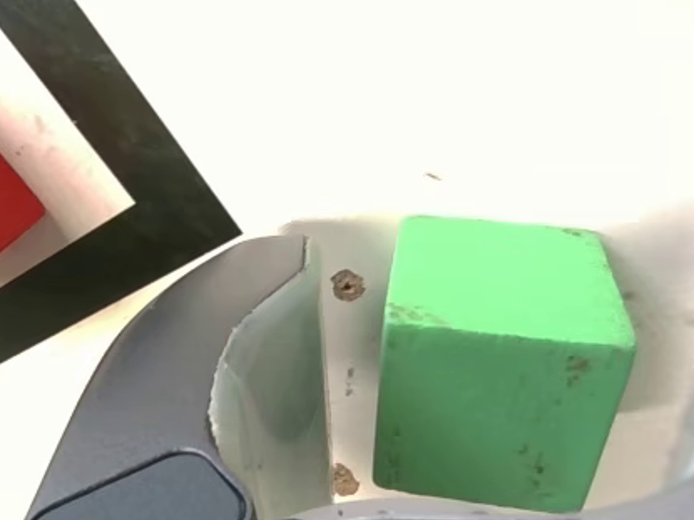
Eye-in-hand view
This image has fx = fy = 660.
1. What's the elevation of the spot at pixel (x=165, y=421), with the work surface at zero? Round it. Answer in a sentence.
It's 3 inches up.
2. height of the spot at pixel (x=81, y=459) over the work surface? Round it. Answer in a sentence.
Its height is 3 inches.
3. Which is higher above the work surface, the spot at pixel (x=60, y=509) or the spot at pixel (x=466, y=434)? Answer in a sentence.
It's the spot at pixel (x=60, y=509).
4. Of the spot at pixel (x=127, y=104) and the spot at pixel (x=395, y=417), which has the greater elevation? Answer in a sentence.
The spot at pixel (x=395, y=417) is higher.
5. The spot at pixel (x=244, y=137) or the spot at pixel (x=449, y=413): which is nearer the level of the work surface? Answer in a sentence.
It's the spot at pixel (x=244, y=137).
